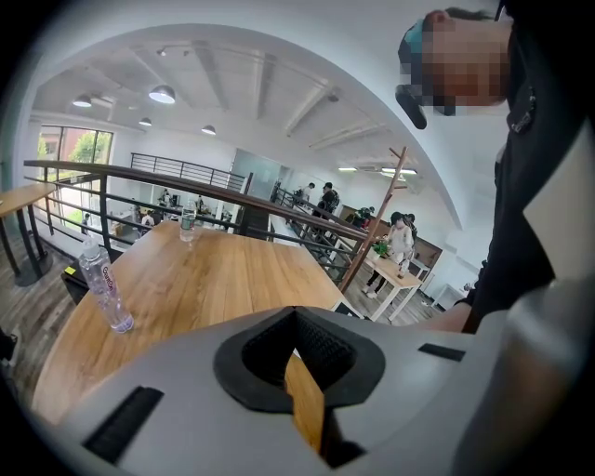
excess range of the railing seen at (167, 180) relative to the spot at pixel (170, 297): 0.37 meters
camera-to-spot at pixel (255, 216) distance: 5.20 meters
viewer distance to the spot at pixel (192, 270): 0.45 meters
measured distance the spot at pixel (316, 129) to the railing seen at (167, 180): 4.93 meters
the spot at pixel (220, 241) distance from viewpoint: 0.71 meters
